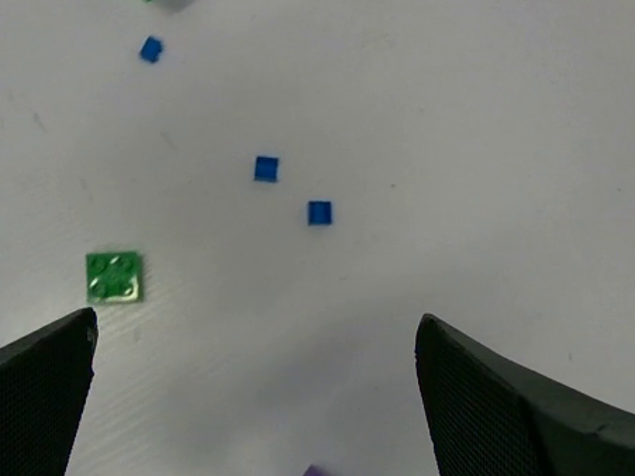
From the viewpoint of this photo, the spot at pixel (x=303, y=111) is 399 millimetres away.
The distance between the lens and the spot at pixel (x=608, y=233) is 436 millimetres.
Looking at the spot at pixel (x=48, y=224) and the spot at pixel (x=628, y=51), the one further back is the spot at pixel (x=628, y=51).
In this image, the depth of the spot at pixel (x=465, y=126) is roughly 425 millimetres.
Measured from the camera, the spot at pixel (x=470, y=210) is 414 millimetres away.
